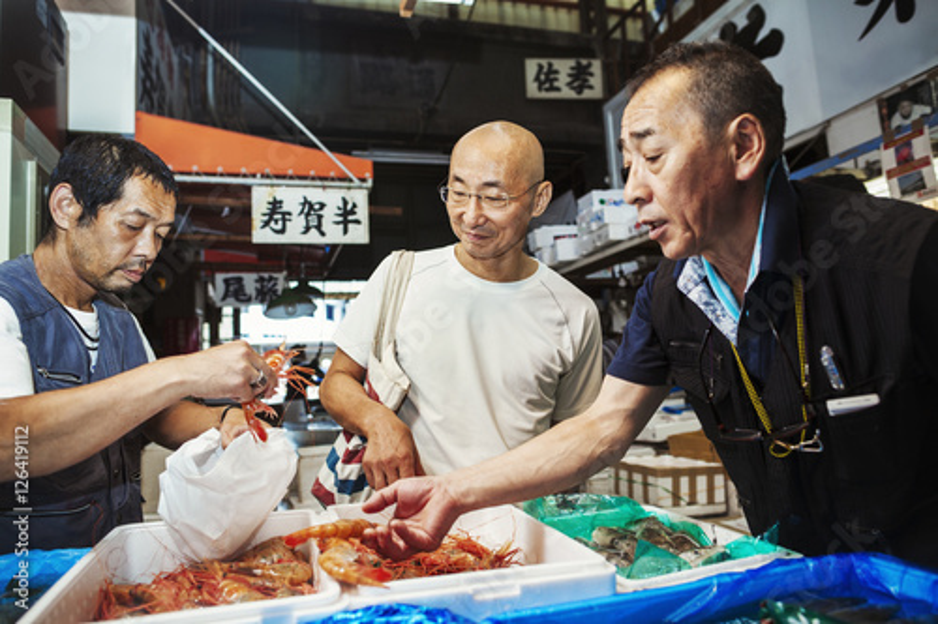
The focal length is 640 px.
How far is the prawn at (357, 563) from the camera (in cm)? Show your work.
Edge pixels: (322, 569), (389, 571)
Actual size ≈ 11.1 cm
Size in pixels = √((389 - 322)² + (571 - 569)²) = 67 px
Depth = focal length · actual size / size in pixels = 640 · 11.1 / 67 = 106.0 cm
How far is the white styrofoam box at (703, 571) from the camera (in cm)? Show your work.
Edge pixels: (616, 582), (800, 556)
Actual size ≈ 32.0 cm
Size in pixels = √((800 - 616)² + (582 - 556)²) = 186 px
Depth = focal length · actual size / size in pixels = 640 · 32.0 / 186 = 110.1 cm
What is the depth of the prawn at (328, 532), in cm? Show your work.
Edge pixels: (283, 538), (374, 525)
Actual size ≈ 19.4 cm
Size in pixels = √((374 - 283)² + (538 - 525)²) = 92 px
Depth = focal length · actual size / size in pixels = 640 · 19.4 / 92 = 135.0 cm
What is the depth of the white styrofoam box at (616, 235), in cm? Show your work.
Edge pixels: (594, 241), (645, 229)
Actual size ≈ 36.4 cm
Size in pixels = √((645 - 594)² + (241 - 229)²) = 52 px
Depth = focal length · actual size / size in pixels = 640 · 36.4 / 52 = 448.0 cm
